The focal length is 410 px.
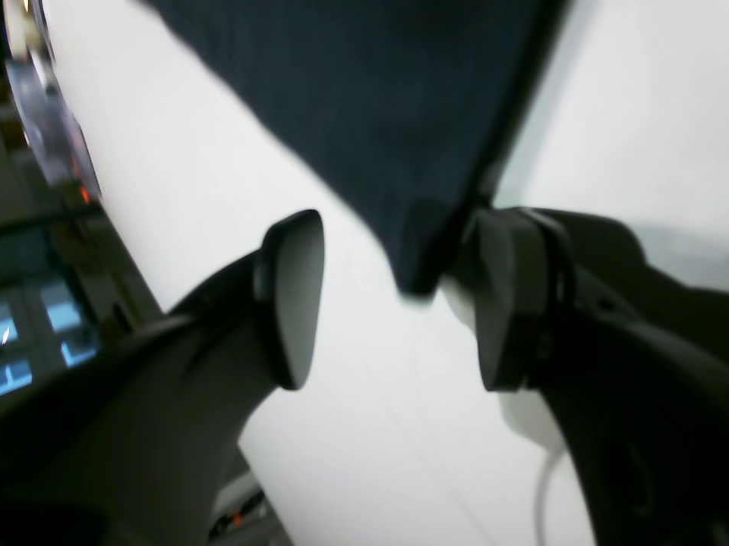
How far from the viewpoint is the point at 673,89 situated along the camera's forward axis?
0.07 metres

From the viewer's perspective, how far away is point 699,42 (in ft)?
0.22

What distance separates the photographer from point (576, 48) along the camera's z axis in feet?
0.27

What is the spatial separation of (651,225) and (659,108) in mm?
24

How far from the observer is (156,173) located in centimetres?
38.4

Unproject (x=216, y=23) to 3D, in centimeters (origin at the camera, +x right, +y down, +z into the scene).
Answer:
(-6.7, -11.4, 19.7)

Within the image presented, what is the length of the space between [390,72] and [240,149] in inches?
5.10

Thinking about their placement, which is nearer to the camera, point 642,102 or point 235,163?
point 642,102

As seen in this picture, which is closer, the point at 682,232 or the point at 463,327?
the point at 682,232

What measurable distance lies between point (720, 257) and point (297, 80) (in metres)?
0.15

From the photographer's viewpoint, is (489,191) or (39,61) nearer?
(489,191)

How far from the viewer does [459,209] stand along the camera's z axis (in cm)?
12.5

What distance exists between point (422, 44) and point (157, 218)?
1.341 ft

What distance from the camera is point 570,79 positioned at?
8.5 cm

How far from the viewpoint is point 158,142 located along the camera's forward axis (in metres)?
0.34

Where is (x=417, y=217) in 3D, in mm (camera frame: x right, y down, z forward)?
(19, -19, 142)

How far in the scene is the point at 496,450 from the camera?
0.16 m

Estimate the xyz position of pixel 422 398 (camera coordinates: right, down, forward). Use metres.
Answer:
(0.027, 0.058, 0.187)

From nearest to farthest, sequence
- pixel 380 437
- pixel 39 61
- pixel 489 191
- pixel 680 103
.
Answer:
pixel 680 103
pixel 489 191
pixel 380 437
pixel 39 61

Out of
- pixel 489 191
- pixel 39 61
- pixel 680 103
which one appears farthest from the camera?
pixel 39 61

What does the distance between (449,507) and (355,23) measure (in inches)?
8.79

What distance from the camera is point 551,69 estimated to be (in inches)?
3.46

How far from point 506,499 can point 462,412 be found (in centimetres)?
4.3
